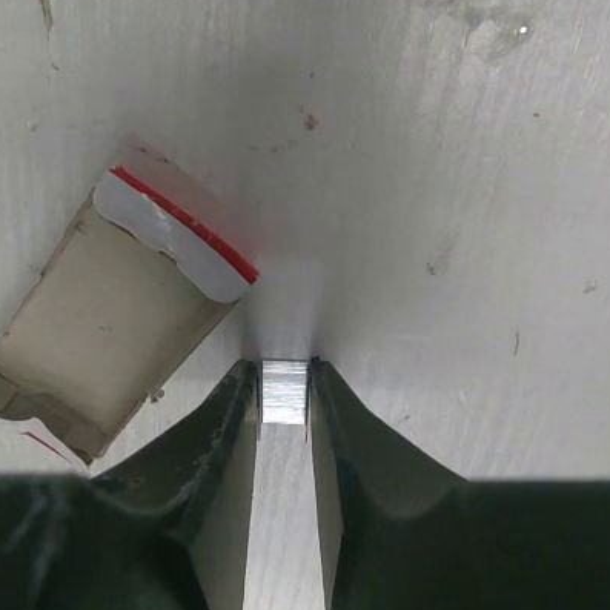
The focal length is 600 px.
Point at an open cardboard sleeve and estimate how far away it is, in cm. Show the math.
Position in the image: (111, 315)
Opposite edges: (42, 276), (179, 365)
Size in the image = sqrt((179 - 42)^2 + (365 - 276)^2) = 163 px
Real size: about 3.8 cm
Distance from the camera = focal length * real size / size in the image = 600 * 3.8 / 163 = 14.0 cm
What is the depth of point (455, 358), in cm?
14.7
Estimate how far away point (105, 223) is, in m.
0.13
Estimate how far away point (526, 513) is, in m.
0.03
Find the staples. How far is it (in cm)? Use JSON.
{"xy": [285, 395], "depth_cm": 15.4}
